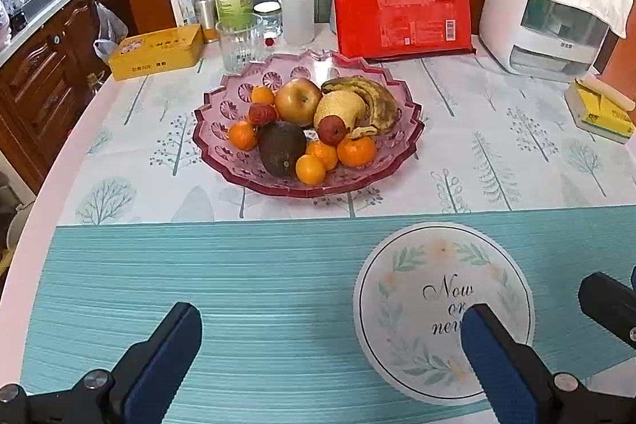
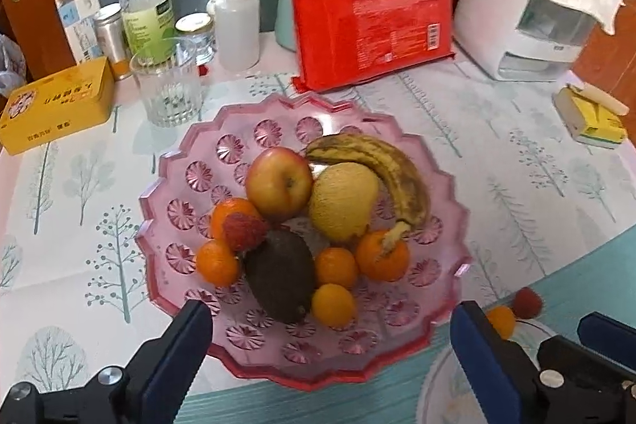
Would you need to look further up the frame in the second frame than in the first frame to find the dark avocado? no
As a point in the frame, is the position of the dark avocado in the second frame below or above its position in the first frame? below
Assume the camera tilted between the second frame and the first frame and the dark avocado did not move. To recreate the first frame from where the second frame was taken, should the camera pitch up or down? down
